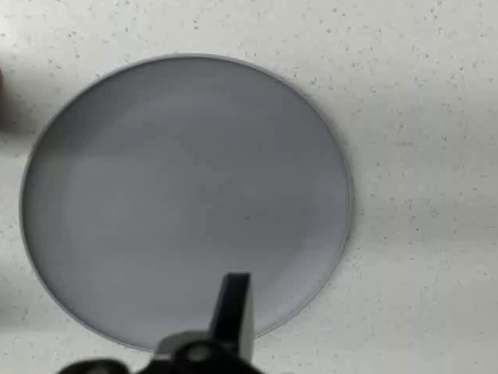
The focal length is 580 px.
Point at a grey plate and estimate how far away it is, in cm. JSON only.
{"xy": [187, 186], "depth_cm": 46.6}
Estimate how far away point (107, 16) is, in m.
0.401
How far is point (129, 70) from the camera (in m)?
0.410
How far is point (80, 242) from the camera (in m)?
0.462
